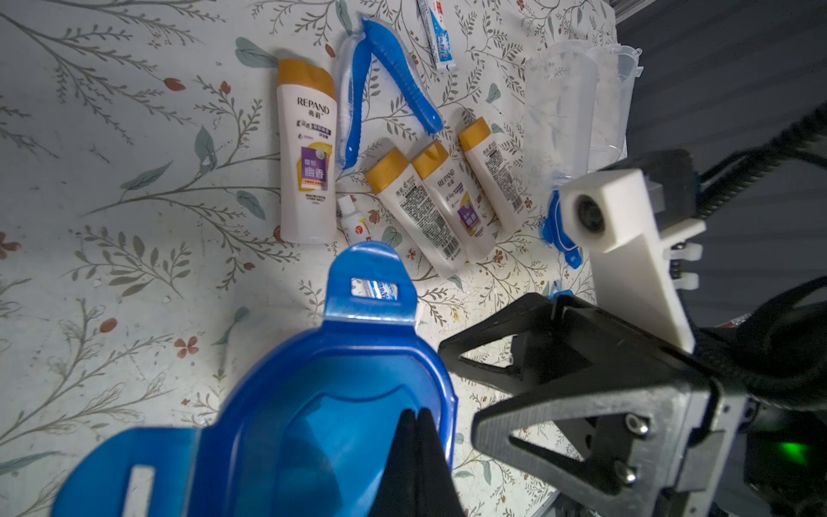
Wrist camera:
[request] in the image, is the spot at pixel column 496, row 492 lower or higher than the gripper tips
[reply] Lower
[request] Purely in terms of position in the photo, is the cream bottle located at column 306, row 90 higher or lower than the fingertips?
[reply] Higher
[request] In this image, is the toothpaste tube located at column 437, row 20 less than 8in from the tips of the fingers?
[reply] No
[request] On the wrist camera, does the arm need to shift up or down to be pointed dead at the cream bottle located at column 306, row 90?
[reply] Up
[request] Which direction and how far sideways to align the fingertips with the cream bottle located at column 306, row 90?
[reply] 2.9in to the left
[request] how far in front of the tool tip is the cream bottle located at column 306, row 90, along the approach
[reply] 6.5in
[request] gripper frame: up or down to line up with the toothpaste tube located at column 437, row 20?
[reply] Up
